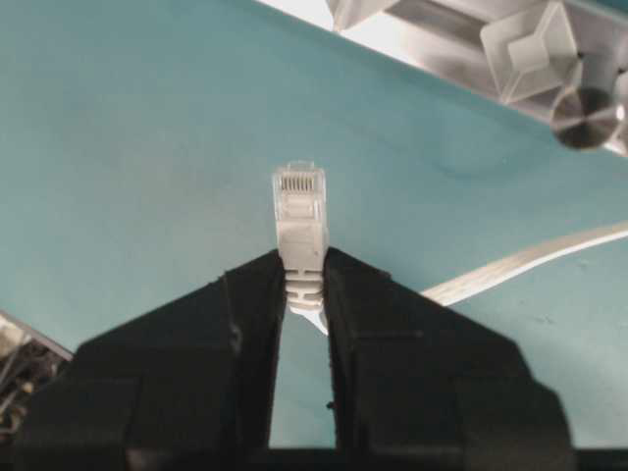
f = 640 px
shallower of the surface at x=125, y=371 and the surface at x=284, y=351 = surface at x=125, y=371
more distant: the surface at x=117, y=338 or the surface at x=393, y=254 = surface at x=393, y=254
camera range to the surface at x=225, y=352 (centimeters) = 8
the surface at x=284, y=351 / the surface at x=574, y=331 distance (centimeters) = 11
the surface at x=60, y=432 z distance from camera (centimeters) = 7
